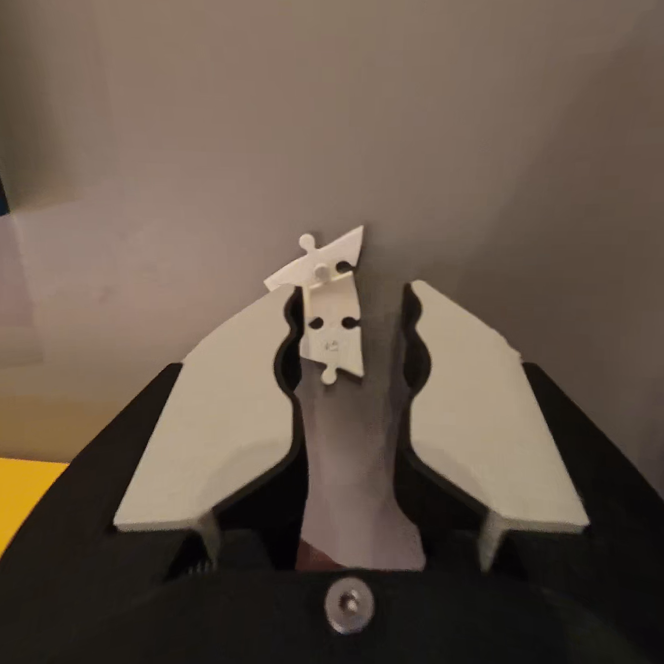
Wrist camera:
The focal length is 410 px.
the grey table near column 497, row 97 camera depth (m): 0.130
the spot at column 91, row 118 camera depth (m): 0.139
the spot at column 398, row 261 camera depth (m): 0.149
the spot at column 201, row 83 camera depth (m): 0.134
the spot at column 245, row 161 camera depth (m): 0.141
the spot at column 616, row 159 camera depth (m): 0.134
